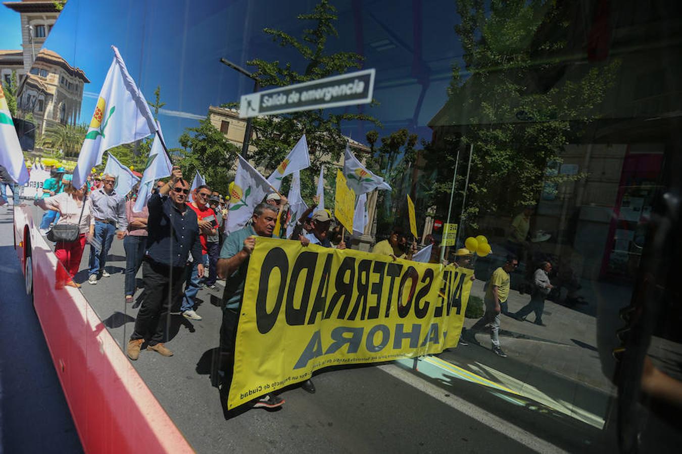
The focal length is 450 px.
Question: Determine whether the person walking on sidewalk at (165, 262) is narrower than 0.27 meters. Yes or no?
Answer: no

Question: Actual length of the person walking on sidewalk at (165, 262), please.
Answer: approximately 1.59 meters

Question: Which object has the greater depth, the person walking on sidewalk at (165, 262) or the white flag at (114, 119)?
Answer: the white flag

